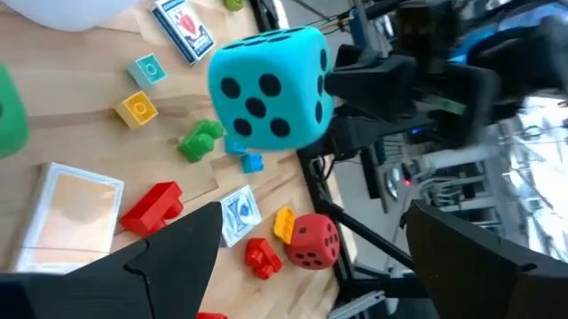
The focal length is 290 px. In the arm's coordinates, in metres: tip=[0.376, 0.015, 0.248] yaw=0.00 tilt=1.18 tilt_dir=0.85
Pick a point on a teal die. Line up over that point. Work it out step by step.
Teal die: at (269, 69)
Where the gripper would land: (46, 252)
Gap right in the image ≈ 0.021 m
Gap up in the image ≈ 0.104 m
Image right, in the arm's axes = (cos(yaw), sin(yaw)) = (cos(0.00), sin(0.00)) = (1.000, 0.000)
Image up, in the arm's axes = (-sin(yaw), cos(yaw)) = (0.000, 1.000)
Move = gap right · image right + gap up · image up = 0.021 · (1.000, 0.000) + 0.104 · (0.000, 1.000) = (0.021, 0.104) m
New position = tip + move = (0.376, 0.015) + (0.021, 0.104) = (0.397, 0.119) m
Distance to move = √(0.021² + 0.104²) = 0.106 m
Lined up already (within 0.02 m)? 0.106 ≥ 0.02, so no
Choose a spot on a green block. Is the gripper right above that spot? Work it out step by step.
Green block: at (196, 145)
Where the gripper would land: (46, 252)
Gap right in the image ≈ 0.125 m
Gap up in the image ≈ 0.148 m
Image right, in the arm's axes = (cos(yaw), sin(yaw)) = (cos(0.00), sin(0.00)) = (1.000, 0.000)
Image up, in the arm's axes = (-sin(yaw), cos(yaw)) = (0.000, 1.000)
Move = gap right · image right + gap up · image up = 0.125 · (1.000, 0.000) + 0.148 · (0.000, 1.000) = (0.125, 0.148) m
New position = tip + move = (0.376, 0.015) + (0.125, 0.148) = (0.501, 0.163) m
Distance to move = √(0.125² + 0.148²) = 0.194 m
Lined up (within 0.02 m)? 0.194 ≥ 0.02, so no
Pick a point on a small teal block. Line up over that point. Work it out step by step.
Small teal block: at (146, 71)
Where the gripper would land: (46, 252)
Gap right in the image ≈ 0.041 m
Gap up in the image ≈ 0.216 m
Image right, in the arm's axes = (cos(yaw), sin(yaw)) = (cos(0.00), sin(0.00)) = (1.000, 0.000)
Image up, in the arm's axes = (-sin(yaw), cos(yaw)) = (0.000, 1.000)
Move = gap right · image right + gap up · image up = 0.041 · (1.000, 0.000) + 0.216 · (0.000, 1.000) = (0.041, 0.216) m
New position = tip + move = (0.376, 0.015) + (0.041, 0.216) = (0.417, 0.231) m
Distance to move = √(0.041² + 0.216²) = 0.220 m
Lined up already (within 0.02 m)? 0.220 ≥ 0.02, so no
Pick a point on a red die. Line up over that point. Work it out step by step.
Red die: at (312, 251)
Where the gripper would land: (46, 252)
Gap right in the image ≈ 0.384 m
Gap up in the image ≈ 0.037 m
Image right, in the arm's axes = (cos(yaw), sin(yaw)) = (cos(0.00), sin(0.00)) = (1.000, 0.000)
Image up, in the arm's axes = (-sin(yaw), cos(yaw)) = (0.000, 1.000)
Move = gap right · image right + gap up · image up = 0.384 · (1.000, 0.000) + 0.037 · (0.000, 1.000) = (0.384, 0.037) m
New position = tip + move = (0.376, 0.015) + (0.384, 0.037) = (0.760, 0.052) m
Distance to move = √(0.384² + 0.037²) = 0.386 m
Lined up already (within 0.02 m)? 0.386 ≥ 0.02, so no
